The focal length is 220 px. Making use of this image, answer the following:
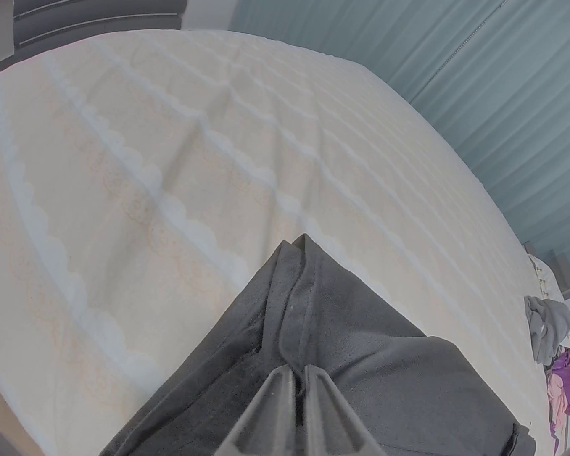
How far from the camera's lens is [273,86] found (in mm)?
308

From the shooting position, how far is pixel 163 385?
0.08 meters

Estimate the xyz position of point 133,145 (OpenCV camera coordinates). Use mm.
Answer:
(-118, -68, 151)

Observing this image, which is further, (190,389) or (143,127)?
(143,127)

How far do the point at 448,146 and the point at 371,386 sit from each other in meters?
1.15

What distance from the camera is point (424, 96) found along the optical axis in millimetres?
1115

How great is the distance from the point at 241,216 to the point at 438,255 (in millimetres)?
259

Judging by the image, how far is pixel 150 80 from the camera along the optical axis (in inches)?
8.20

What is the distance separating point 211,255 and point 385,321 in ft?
0.44

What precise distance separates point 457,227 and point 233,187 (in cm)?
40.5

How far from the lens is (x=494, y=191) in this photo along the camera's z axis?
1.10 meters

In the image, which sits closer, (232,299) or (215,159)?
(232,299)

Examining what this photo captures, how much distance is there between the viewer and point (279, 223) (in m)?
0.17

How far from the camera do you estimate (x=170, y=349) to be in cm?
9.4

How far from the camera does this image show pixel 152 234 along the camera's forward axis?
123mm

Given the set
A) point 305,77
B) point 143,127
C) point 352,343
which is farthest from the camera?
point 305,77

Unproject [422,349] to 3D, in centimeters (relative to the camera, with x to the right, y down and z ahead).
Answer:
(10.9, 9.4, 13.7)

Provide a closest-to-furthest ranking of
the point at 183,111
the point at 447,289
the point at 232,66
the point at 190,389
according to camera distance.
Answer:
1. the point at 190,389
2. the point at 183,111
3. the point at 447,289
4. the point at 232,66

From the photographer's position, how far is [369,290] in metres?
0.15

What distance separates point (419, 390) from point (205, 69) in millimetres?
430

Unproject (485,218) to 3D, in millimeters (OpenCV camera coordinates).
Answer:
(618, -50, 526)

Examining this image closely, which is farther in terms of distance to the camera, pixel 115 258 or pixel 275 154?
pixel 275 154

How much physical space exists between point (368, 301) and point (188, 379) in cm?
12.6
